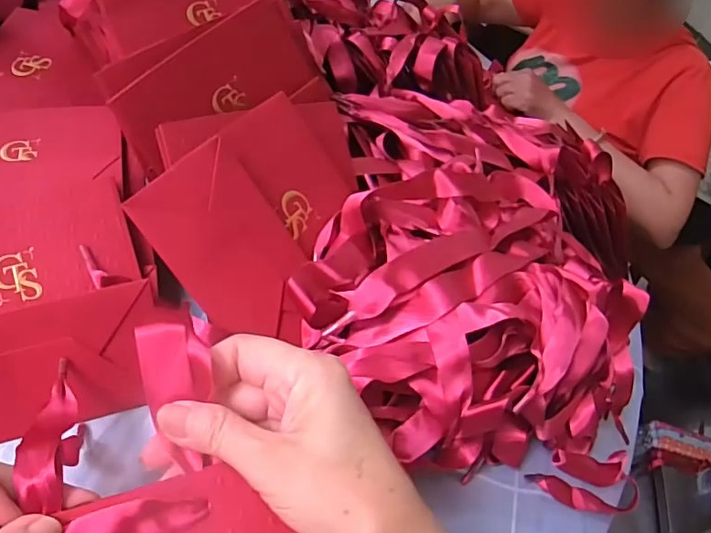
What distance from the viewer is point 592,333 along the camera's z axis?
0.311m

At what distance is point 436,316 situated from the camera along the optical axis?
1.029ft

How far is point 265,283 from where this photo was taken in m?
0.324

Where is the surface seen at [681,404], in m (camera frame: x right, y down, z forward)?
(1.244, 0.420, 1.811)

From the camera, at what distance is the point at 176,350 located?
0.719ft

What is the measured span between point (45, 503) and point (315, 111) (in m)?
0.306

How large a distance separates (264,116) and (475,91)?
28.0 cm

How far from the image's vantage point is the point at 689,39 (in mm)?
716

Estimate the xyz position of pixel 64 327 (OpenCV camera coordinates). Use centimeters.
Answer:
(-15.1, 2.8, 26.7)

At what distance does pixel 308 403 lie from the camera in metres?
0.209

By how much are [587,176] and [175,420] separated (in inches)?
17.40

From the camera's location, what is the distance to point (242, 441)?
201 mm

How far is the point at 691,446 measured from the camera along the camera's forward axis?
143.2 centimetres

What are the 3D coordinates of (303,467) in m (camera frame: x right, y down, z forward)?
(-0.017, 0.071, 0.192)

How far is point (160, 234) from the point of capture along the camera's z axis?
296 mm

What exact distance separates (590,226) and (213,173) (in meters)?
0.365
